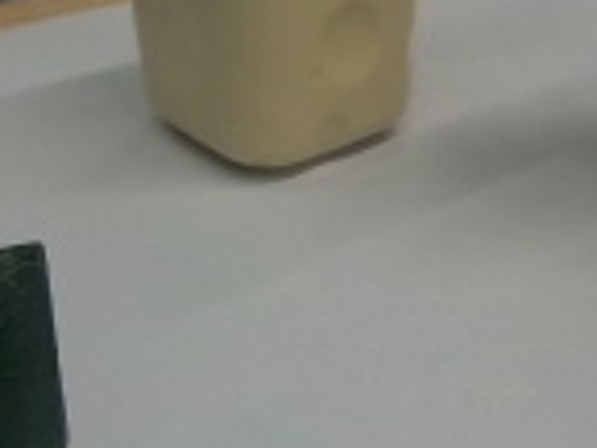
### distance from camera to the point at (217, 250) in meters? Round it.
0.29 m

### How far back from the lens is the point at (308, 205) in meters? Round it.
0.31 m

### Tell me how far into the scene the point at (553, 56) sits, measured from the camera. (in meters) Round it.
0.43 m

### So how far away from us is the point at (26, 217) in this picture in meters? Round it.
0.31 m

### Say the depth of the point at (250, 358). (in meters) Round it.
0.25 m

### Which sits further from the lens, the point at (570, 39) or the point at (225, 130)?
the point at (570, 39)

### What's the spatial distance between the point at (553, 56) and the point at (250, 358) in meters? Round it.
0.26 m

